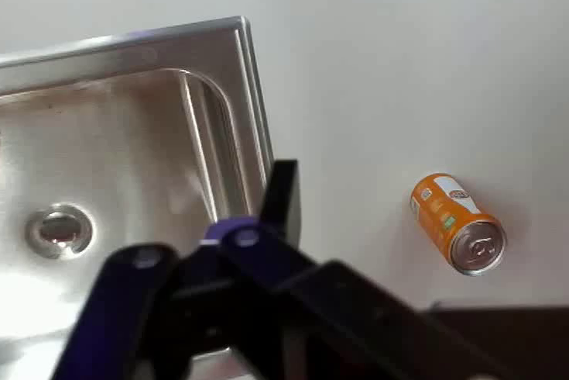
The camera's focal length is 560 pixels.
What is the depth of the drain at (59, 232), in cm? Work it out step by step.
True span ≈ 6.8 cm
Endpoints: (32, 246), (88, 218)
Apparent span = √((88 - 32)² + (246 - 218)²) = 63 px
Depth = focal length · true span / apparent span = 560 · 6.8 / 63 = 60.4 cm
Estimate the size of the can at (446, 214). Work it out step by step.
True span ≈ 10.9 cm
Endpoints: (416, 184), (496, 264)
Apparent span = √((496 - 416)² + (264 - 184)²) = 113 px
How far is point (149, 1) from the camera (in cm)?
47.0
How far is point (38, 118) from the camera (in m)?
0.583
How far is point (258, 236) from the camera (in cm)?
11.5
